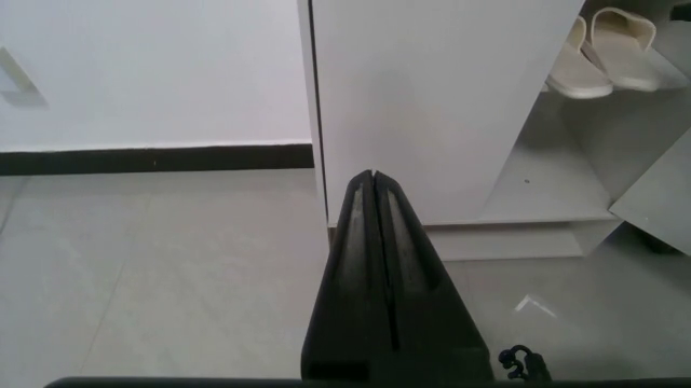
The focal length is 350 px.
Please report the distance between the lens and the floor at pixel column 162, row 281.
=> It's 0.567 metres away.
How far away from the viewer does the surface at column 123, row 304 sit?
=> 0.546 metres.
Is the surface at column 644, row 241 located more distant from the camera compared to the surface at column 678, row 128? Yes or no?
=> Yes
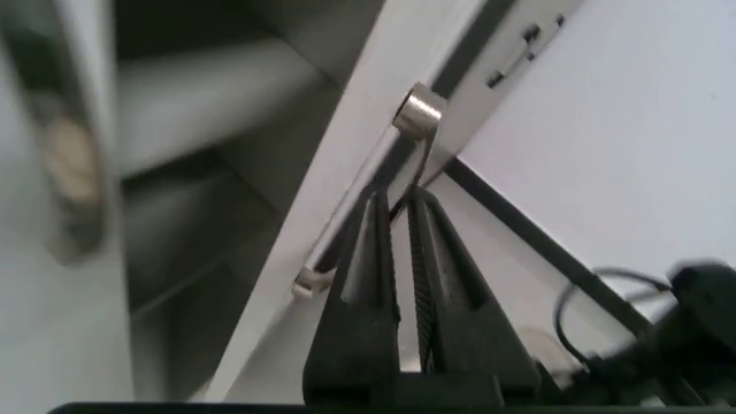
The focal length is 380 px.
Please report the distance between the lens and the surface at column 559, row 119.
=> It's 1.017 metres away.
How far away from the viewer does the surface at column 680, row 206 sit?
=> 0.967 metres.
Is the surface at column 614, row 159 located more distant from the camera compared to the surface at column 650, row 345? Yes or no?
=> Yes
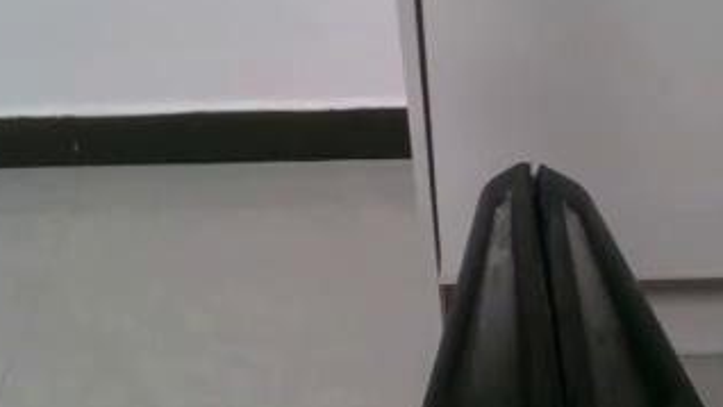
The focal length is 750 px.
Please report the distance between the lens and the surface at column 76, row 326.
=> It's 0.641 metres away.
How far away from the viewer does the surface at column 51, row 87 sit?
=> 0.686 metres.
